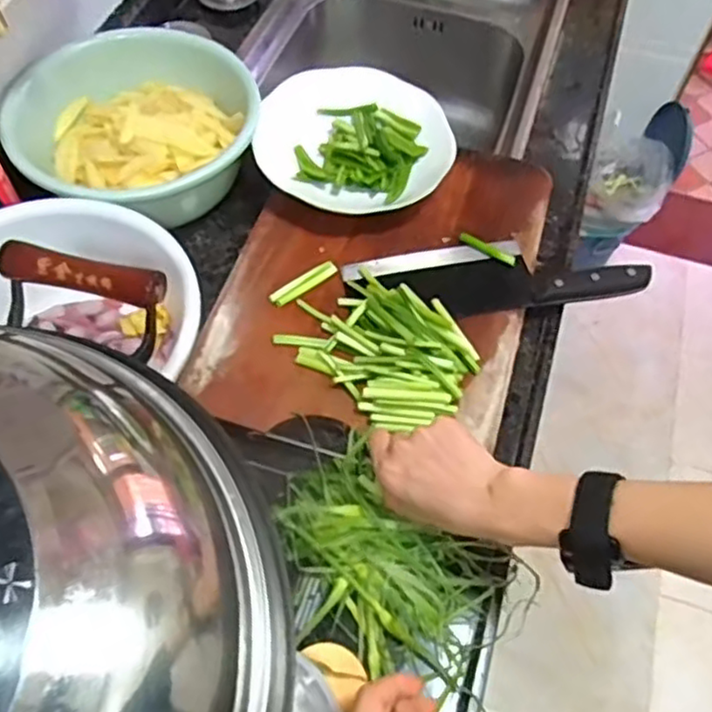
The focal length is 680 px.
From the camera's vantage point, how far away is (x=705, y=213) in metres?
1.90

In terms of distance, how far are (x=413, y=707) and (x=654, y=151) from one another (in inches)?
52.27

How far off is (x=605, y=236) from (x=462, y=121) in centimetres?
53.9

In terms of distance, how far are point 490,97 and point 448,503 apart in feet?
2.50

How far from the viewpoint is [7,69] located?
0.71 m

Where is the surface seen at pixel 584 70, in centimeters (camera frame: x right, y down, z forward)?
(29.8, -37.3, 88.7)

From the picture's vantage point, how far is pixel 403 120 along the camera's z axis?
0.74 m

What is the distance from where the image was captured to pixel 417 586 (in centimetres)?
50.5

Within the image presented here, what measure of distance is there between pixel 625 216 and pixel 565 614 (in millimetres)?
793

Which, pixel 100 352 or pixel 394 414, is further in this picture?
pixel 394 414

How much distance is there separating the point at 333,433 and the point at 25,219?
32.8 centimetres

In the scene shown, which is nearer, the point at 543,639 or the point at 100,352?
the point at 100,352

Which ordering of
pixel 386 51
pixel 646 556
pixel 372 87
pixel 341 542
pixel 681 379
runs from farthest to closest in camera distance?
pixel 681 379
pixel 386 51
pixel 372 87
pixel 341 542
pixel 646 556

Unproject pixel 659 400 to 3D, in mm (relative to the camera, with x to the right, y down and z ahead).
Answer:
(677, 98, 1515)

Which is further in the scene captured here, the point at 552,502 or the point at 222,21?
the point at 222,21

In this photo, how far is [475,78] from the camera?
1023 millimetres

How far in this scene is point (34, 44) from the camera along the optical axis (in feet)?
2.40

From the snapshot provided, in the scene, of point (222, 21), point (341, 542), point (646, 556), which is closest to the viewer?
point (646, 556)

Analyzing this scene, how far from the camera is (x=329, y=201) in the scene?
704 millimetres

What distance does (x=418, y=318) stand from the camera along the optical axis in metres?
0.60

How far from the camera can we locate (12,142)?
25.41 inches

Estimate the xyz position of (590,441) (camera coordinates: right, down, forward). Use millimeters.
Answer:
(516, 189, 1494)

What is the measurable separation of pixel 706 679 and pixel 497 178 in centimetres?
96.7
